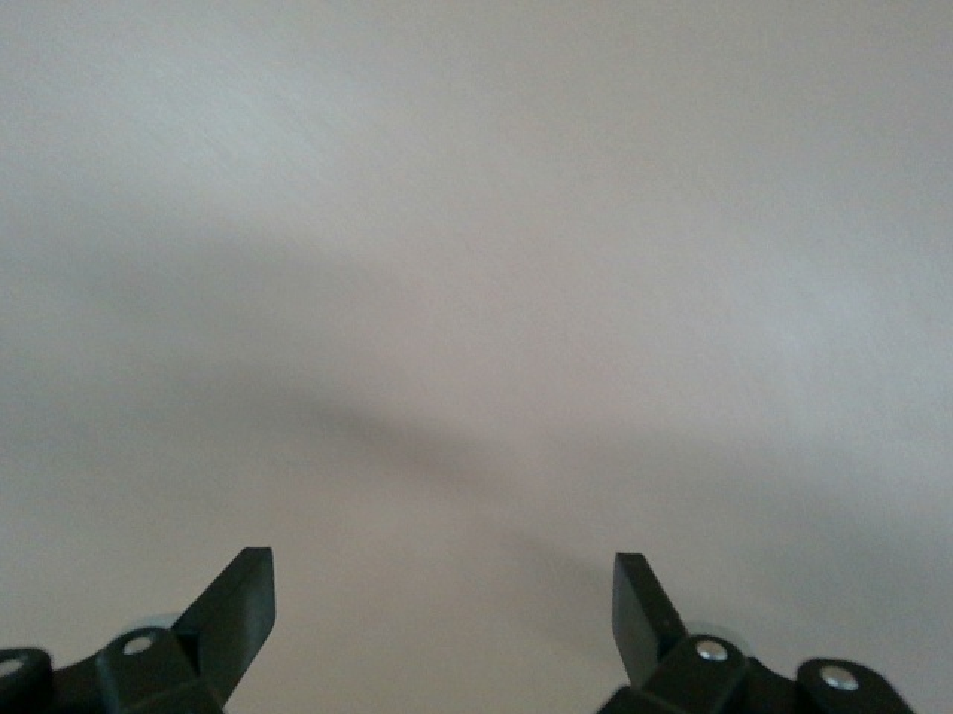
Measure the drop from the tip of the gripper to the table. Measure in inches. I'd estimate 4.4 inches.
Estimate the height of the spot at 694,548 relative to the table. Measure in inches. It's 0.0 inches up.
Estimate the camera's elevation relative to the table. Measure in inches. The camera is at 10.5 inches.
